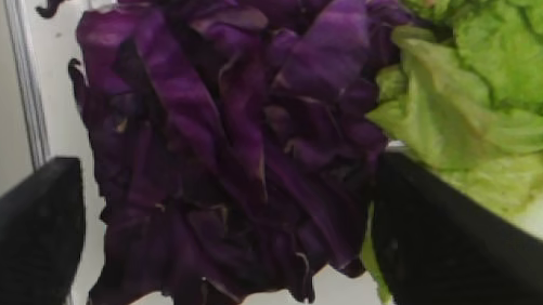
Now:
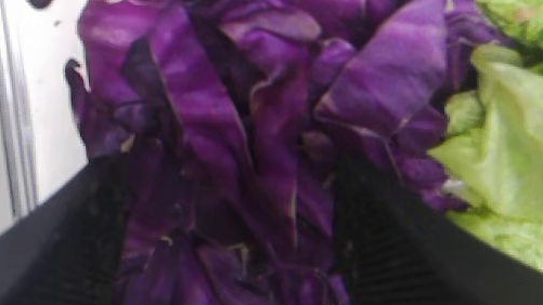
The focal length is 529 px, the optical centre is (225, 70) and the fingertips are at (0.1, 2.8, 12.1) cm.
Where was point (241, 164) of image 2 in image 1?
[216, 137]
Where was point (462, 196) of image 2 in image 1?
[406, 155]
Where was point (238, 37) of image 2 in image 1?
[204, 30]
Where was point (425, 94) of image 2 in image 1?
[356, 68]
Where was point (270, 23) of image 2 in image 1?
[228, 17]
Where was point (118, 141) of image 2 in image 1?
[114, 124]
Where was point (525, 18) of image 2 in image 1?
[431, 3]
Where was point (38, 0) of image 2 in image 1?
[45, 11]
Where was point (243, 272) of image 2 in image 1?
[224, 229]
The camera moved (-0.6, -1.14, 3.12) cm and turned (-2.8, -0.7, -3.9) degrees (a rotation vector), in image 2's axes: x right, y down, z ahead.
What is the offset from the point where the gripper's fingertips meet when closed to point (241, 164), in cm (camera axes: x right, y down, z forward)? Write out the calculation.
In image 1: (216, 137)
Lens distortion: small
Corrected for the turn = (216, 137) rotated by (2.8, 0.7, 3.9) degrees = (219, 110)
Parallax in y = 110 - 164 = -54 px
Pixels from centre = 110 - 70 = 40 px
Depth = (focal length · move down - pixels from centre · move ahead) / parallax = (529 · (-1.14) - 40 · 3.12) / (-54) = (-603.06 - 124.8) / (-54) = -727.86 / (-54) = 13.5 cm
Right of the camera = (x - centre x) · depth / focal length = (241 - 225) · 13.5 / 529 = 0.4 cm
Down from the camera = (y - centre y) · depth / focal length = (164 - 70) · 13.5 / 529 = 2.4 cm
From the fingertips = (right, down, depth) - fingertips = (0.4, 2.4, 13.5) - (0.1, 2.8, 12.1) = (0.3, -0.4, 1.4) cm
Would the fingertips close on that exact spot? maybe
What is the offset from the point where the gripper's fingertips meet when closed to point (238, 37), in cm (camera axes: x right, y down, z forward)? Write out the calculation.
In image 1: (204, 30)
Lens distortion: small
Corrected for the turn = (204, 30) rotated by (2.8, 0.7, 3.9) degrees = (214, 3)
Parallax in y = 3 - 37 = -34 px
Pixels from centre = 3 - 70 = -67 px
Depth = (focal length · move down - pixels from centre · move ahead) / parallax = (529 · (-1.14) - (-67) · 3.12) / (-34) = (-603.06 - (-209.04)) / (-34) = -394.02 / (-34) = 11.6 cm
Right of the camera = (x - centre x) · depth / focal length = (238 - 225) · 11.6 / 529 = 0.3 cm
Down from the camera = (y - centre y) · depth / focal length = (37 - 70) · 11.6 / 529 = -0.7 cm
From the fingertips = (right, down, depth) - fingertips = (0.3, -0.7, 11.6) - (0.1, 2.8, 12.1) = (0.2, -3.5, -0.5) cm
Would the fingertips close on that exact spot? no
